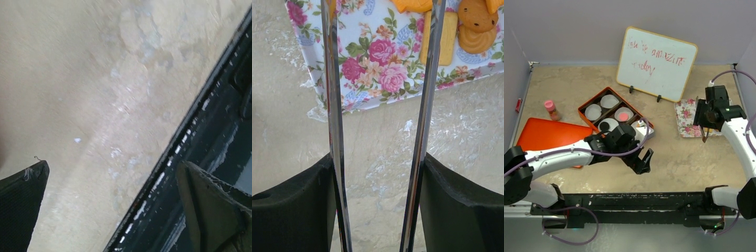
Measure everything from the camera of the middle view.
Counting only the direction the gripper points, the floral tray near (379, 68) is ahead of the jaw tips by 14 cm.
